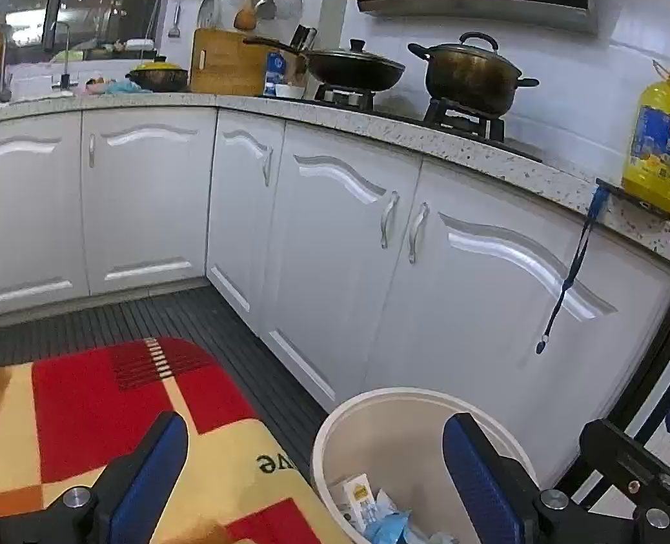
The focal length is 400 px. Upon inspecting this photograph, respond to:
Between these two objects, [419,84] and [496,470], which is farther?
[419,84]

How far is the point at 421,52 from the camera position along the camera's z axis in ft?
2.78

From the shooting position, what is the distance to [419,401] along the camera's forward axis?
1.601ft

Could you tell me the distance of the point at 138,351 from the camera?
0.36 meters

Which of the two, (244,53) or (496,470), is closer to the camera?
(496,470)

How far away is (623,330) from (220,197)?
1221mm

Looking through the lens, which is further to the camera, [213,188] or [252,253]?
[213,188]

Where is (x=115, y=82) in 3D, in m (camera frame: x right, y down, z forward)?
(-0.737, -0.684, 1.112)

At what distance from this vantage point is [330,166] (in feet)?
2.73

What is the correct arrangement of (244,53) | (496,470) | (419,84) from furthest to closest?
(244,53) > (419,84) > (496,470)

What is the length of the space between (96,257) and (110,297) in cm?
17.2

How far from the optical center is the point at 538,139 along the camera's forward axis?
98.1cm

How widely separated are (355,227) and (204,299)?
2.811ft

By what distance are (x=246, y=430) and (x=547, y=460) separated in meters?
0.47

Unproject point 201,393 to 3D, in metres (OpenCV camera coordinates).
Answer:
(-0.119, 0.107, 0.327)

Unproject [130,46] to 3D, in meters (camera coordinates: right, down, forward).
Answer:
(-0.891, -1.052, 1.409)

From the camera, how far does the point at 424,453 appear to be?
20.14 inches

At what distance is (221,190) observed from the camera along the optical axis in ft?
4.25

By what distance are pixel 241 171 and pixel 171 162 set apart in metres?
0.29

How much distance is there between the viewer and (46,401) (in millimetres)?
269

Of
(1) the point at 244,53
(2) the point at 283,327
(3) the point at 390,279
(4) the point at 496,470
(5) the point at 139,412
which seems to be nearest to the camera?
(4) the point at 496,470

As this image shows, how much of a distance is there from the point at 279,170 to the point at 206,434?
0.81 m

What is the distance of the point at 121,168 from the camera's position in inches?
44.67
